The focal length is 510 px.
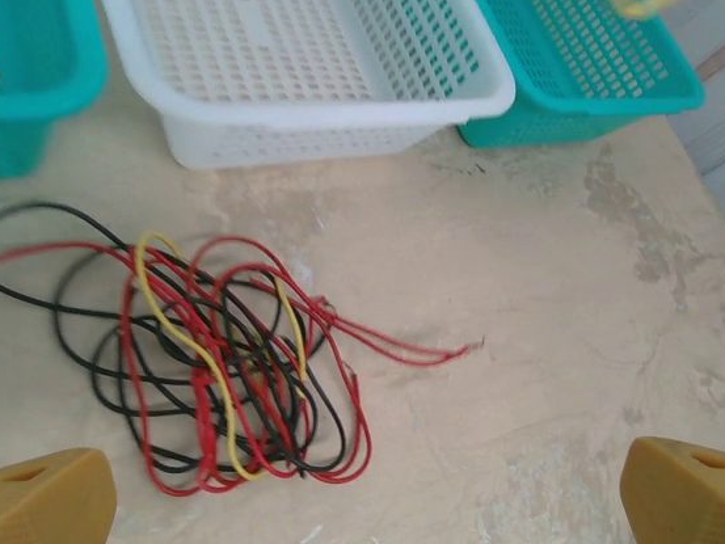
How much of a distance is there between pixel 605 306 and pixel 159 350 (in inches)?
15.30

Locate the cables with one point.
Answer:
[207, 375]

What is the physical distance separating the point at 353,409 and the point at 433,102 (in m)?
0.203

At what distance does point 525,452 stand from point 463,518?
7.3 centimetres

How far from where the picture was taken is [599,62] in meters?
0.569

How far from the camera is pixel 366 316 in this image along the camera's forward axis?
1.197ft

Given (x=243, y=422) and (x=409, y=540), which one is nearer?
(x=243, y=422)

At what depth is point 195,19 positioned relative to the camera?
1.321 ft

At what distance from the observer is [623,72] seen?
1.810ft

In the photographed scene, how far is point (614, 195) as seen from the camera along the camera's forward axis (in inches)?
21.83

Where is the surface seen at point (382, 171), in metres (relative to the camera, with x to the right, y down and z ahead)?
(0.016, -0.084, 0.428)

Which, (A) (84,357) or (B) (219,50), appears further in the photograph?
(B) (219,50)

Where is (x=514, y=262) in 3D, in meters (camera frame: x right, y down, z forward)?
(0.133, -0.008, 0.449)

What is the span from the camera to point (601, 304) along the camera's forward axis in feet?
1.554

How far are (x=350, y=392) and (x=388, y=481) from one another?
6.1 cm

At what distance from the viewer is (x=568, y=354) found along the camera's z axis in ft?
1.414

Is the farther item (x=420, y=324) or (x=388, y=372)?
(x=420, y=324)

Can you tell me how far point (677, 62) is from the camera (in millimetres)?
512
